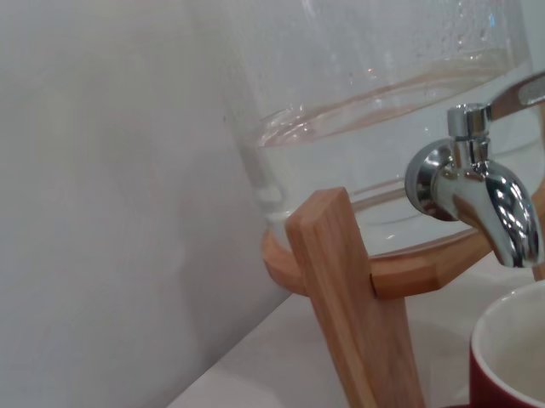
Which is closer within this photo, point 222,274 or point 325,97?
point 325,97

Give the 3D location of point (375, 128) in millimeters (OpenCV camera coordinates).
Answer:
(44, -31, 208)

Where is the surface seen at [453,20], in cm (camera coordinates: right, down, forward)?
(7.6, -7.6, 21.2)

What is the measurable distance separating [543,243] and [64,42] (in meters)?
0.273

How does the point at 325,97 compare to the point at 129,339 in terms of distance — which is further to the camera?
the point at 129,339

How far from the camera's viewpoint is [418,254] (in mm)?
217

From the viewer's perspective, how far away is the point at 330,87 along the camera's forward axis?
0.773ft

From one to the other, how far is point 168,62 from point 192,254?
0.137 m

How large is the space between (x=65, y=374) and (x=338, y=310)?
0.195m

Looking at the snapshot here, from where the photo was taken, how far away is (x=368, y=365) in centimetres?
20.8

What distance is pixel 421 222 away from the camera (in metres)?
0.222

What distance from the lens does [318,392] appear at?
314 mm

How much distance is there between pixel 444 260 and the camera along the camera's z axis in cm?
21.2

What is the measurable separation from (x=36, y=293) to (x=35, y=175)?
68 mm

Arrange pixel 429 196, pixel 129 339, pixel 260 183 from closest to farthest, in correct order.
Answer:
pixel 429 196, pixel 260 183, pixel 129 339

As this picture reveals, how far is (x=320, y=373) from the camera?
329 mm

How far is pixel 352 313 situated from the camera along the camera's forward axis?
0.202 meters

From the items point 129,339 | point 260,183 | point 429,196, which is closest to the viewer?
point 429,196

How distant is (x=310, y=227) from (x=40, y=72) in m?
0.200

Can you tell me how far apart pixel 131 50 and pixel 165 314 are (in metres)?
0.179

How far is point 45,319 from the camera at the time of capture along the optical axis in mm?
302

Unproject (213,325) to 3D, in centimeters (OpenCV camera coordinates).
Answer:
(-4.0, 9.0, 39.1)

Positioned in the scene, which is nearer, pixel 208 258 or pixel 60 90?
pixel 60 90
